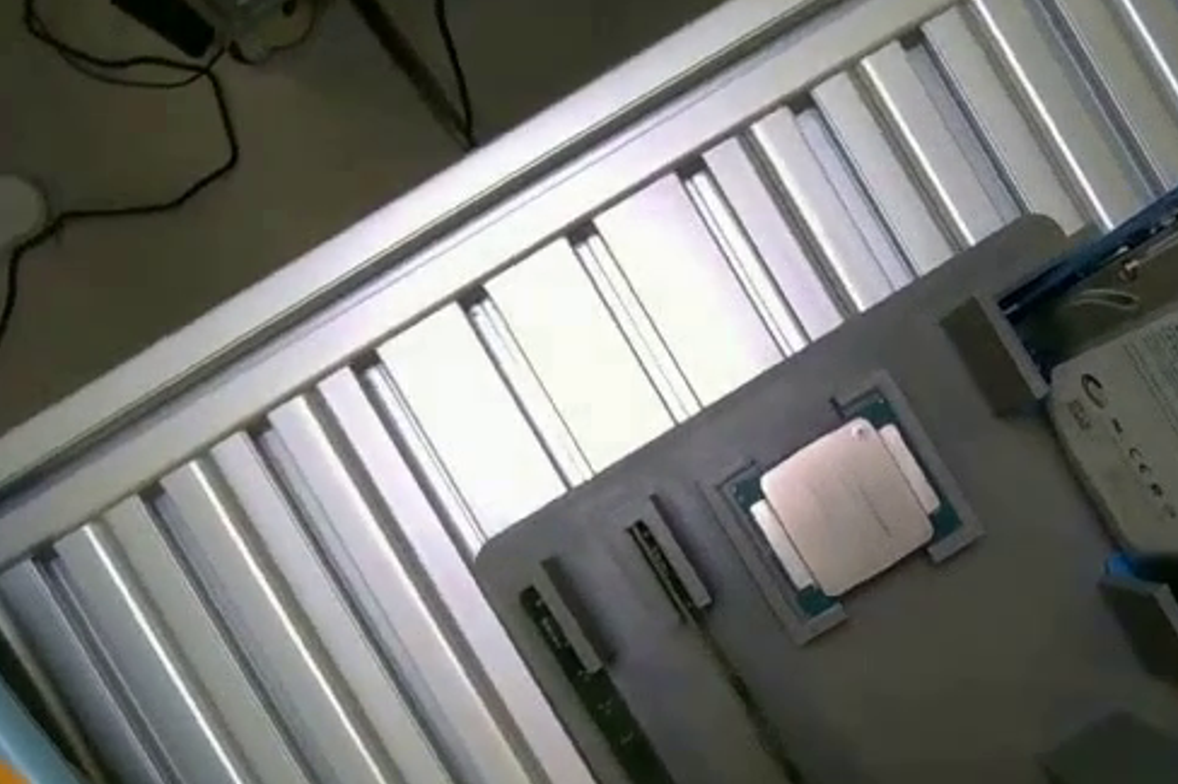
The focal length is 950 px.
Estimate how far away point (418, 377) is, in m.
0.298
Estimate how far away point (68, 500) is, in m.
0.300
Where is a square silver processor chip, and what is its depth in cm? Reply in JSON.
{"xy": [855, 500], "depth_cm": 27.6}
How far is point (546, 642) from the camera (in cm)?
26.7
